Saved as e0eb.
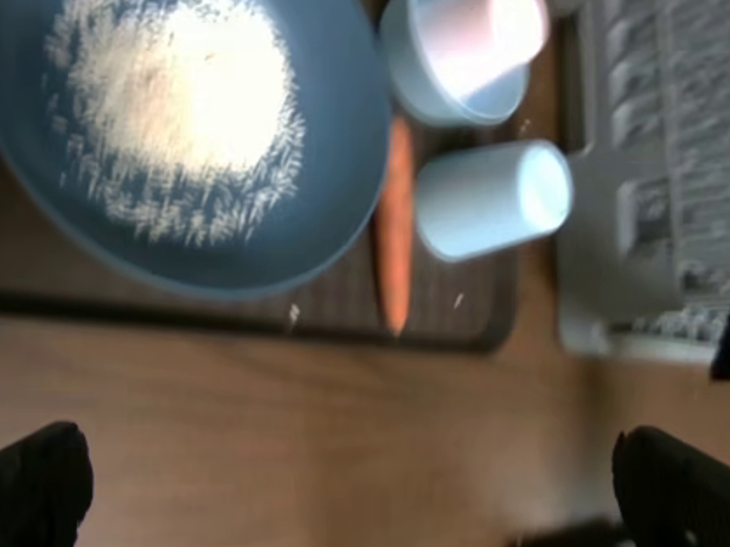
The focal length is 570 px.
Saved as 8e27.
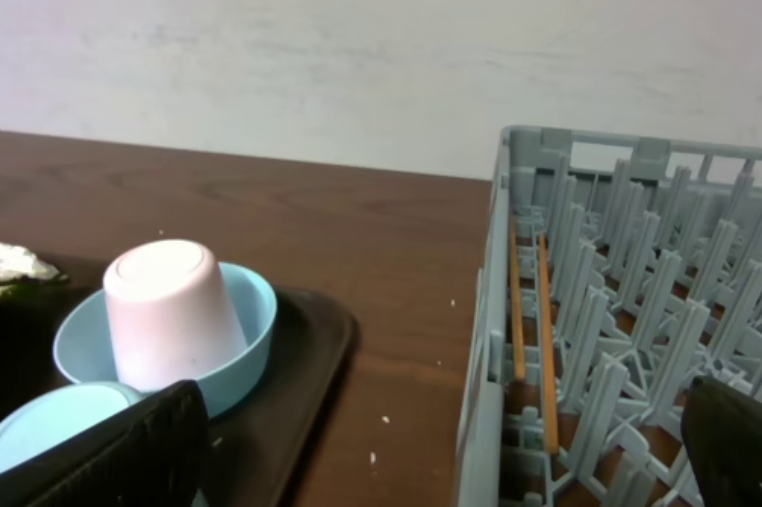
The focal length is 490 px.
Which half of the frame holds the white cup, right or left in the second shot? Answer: left
